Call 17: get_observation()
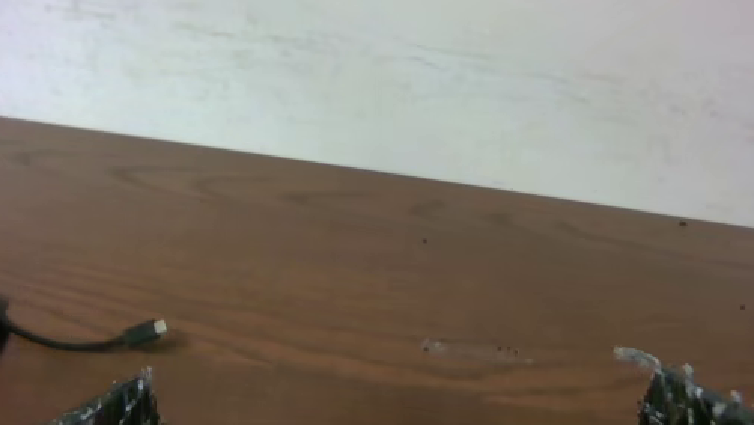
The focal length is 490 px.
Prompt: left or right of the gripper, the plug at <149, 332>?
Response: left

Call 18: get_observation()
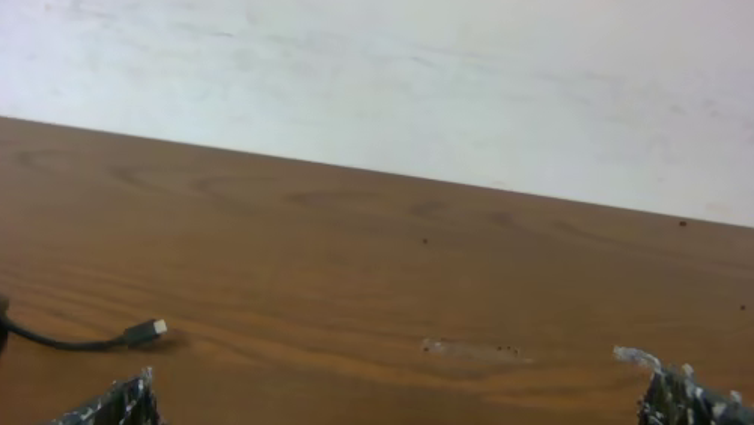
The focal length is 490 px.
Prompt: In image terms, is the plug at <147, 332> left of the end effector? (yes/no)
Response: yes

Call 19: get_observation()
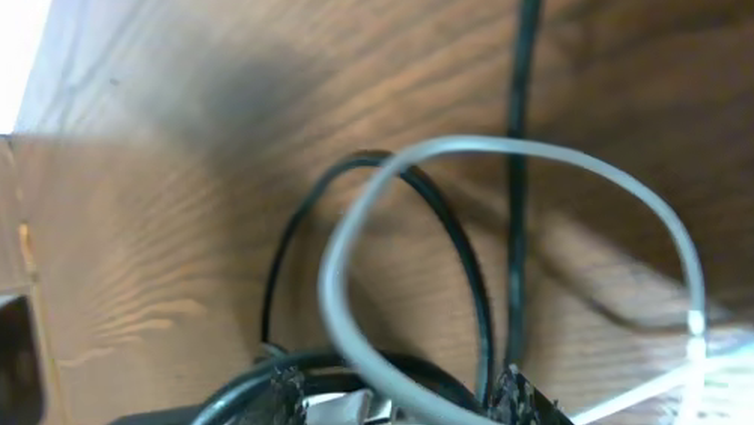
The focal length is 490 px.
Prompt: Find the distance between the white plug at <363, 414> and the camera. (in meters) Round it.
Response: 0.14 m

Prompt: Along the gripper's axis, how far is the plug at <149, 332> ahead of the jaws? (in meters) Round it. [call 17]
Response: 0.19 m

